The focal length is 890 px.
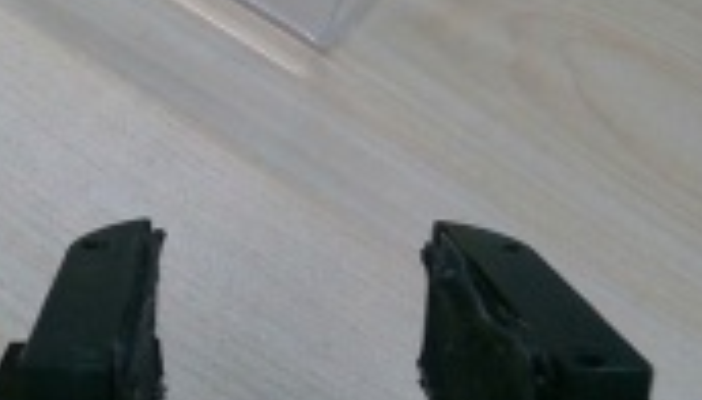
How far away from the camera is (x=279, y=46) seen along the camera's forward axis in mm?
189

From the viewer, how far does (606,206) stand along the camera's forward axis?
0.620 feet

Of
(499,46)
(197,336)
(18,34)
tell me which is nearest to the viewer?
(197,336)

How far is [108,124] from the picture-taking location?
0.168 metres

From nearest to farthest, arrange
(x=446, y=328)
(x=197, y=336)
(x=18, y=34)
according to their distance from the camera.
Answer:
(x=446, y=328) < (x=197, y=336) < (x=18, y=34)

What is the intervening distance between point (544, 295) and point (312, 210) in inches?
3.46

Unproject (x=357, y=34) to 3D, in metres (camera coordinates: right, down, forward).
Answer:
(0.001, -0.036, 0.196)

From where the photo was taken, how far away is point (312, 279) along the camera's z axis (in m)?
0.163

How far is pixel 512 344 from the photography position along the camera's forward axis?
0.081 metres

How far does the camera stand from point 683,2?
22.7 cm

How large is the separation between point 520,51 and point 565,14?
0.018 m

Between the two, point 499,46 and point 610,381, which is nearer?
point 610,381

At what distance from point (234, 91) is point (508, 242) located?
9.5 cm

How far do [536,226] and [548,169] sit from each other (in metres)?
0.015

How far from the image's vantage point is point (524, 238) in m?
0.180

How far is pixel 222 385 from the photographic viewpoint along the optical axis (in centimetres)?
14.8

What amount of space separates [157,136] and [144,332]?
0.092 meters

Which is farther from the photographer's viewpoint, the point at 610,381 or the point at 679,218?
the point at 679,218

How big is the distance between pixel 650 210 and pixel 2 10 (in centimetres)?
13.9

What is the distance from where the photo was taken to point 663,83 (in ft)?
0.693

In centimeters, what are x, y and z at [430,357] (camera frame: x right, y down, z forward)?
(0.9, 1.8, 10.3)

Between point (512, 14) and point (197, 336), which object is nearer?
point (197, 336)

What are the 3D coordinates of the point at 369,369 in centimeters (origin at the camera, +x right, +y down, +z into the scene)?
(0.3, 3.0, 15.6)
